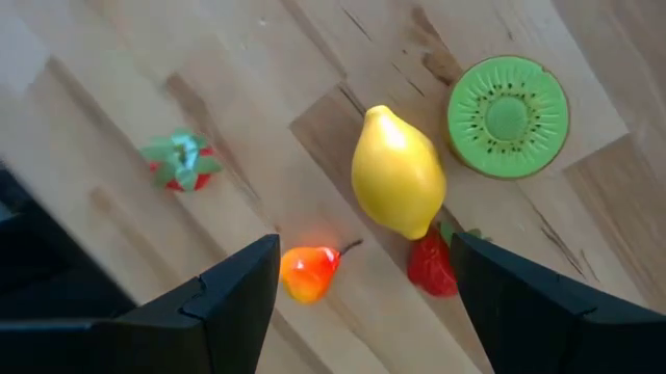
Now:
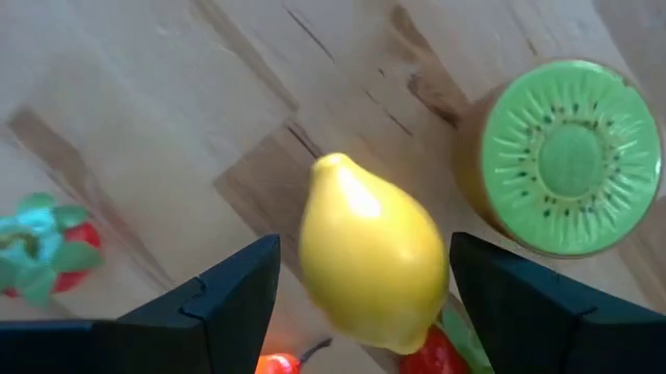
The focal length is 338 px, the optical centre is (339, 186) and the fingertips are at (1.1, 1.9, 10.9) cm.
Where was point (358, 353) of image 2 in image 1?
[380, 251]
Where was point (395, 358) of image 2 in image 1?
[405, 257]
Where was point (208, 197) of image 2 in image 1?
[284, 136]
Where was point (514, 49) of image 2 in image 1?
[497, 37]
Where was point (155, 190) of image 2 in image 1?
[250, 129]
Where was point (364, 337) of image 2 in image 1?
[390, 224]
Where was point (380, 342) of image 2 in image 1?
[399, 228]
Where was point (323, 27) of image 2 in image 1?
[366, 20]
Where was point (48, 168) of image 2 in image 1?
[185, 112]
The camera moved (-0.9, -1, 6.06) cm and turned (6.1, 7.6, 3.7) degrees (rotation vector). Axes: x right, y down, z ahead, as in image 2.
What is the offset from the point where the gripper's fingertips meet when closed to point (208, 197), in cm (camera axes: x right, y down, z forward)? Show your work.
Match in image 1: (284, 136)
Lens distortion: small
With the camera's turn undone = (284, 136) rotated by (-6.1, -7.6, -3.7) degrees = (235, 177)
Disparity in x = 235 - 208 = 27 px
Pixels from centre = 235 - 339 = -104 px
Depth = (focal length · move right - pixels from centre · move ahead) / disparity = (338 · (-0.9) - (-104) · 6.06) / 27 = (-304.2 - (-630.24)) / 27 = 326.04 / 27 = 12.1 cm
Right of the camera = (x - centre x) · depth / focal length = (208 - 339) · 12.1 / 338 = -4.7 cm
Down from the camera = (y - centre y) · depth / focal length = (197 - 186) · 12.1 / 338 = 0.4 cm
From the fingertips = (right, down, depth) - fingertips = (-4.7, 0.4, 12.1) - (1.1, 1.9, 10.9) = (-5.8, -1.5, 1.2) cm
Is that point where the fingertips would close? no
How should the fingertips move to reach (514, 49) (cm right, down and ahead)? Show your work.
Match in image 1: (497, 37)
Lens distortion: small
With the camera's turn undone = (497, 37) rotated by (-6.1, -7.6, -3.7) degrees = (432, 77)
Disparity in x = 432 - 514 = -82 px
Pixels from centre = 432 - 339 = 93 px
Depth = (focal length · move right - pixels from centre · move ahead) / disparity = (338 · (-0.9) - 93 · 6.06) / (-82) = (-304.2 - 563.58) / (-82) = -867.78 / (-82) = 10.6 cm
Right of the camera = (x - centre x) · depth / focal length = (514 - 339) · 10.6 / 338 = 5.5 cm
Down from the camera = (y - centre y) · depth / focal length = (49 - 186) · 10.6 / 338 = -4.3 cm
From the fingertips = (right, down, depth) - fingertips = (5.5, -4.3, 10.6) - (1.1, 1.9, 10.9) = (4.4, -6.2, -0.3) cm
Is that point where the fingertips would close? no
